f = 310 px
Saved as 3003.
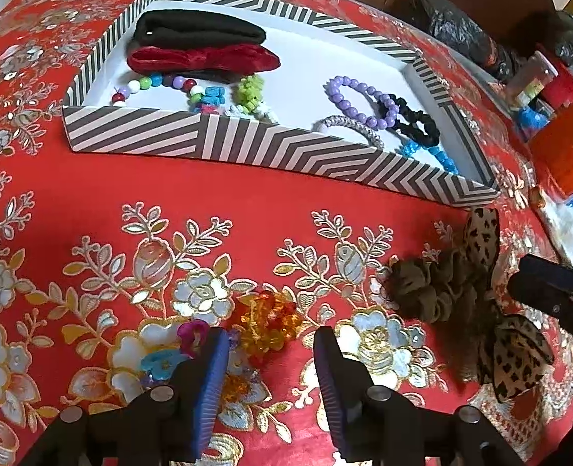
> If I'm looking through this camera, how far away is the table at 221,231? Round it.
approximately 0.16 m
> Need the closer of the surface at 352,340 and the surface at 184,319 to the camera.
the surface at 184,319
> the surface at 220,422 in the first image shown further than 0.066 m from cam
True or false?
true
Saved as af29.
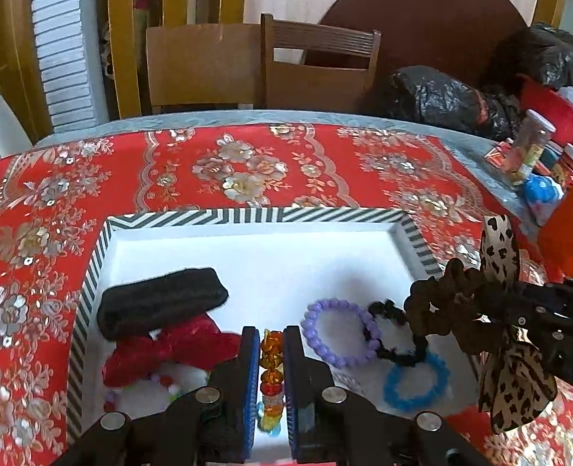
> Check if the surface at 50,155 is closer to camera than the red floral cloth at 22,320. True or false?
false
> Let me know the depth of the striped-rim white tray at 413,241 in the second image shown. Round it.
approximately 0.32 m
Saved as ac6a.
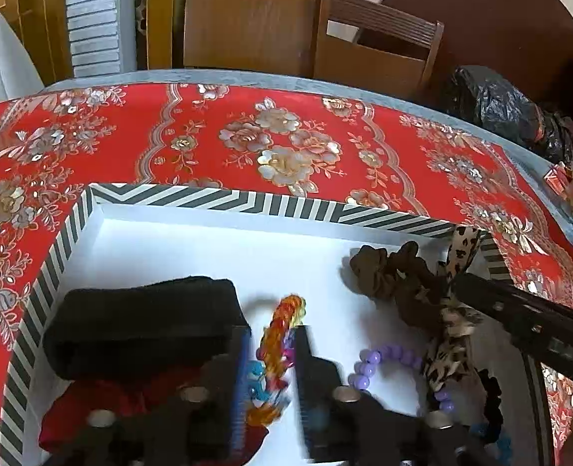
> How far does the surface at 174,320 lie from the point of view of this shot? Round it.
approximately 0.14 m
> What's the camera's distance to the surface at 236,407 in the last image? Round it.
approximately 0.07 m
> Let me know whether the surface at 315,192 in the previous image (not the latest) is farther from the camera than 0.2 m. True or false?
true
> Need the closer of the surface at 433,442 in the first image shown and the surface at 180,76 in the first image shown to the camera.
the surface at 433,442 in the first image shown
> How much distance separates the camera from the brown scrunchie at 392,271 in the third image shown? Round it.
approximately 0.20 m
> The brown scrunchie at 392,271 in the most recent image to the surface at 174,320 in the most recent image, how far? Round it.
approximately 0.15 m
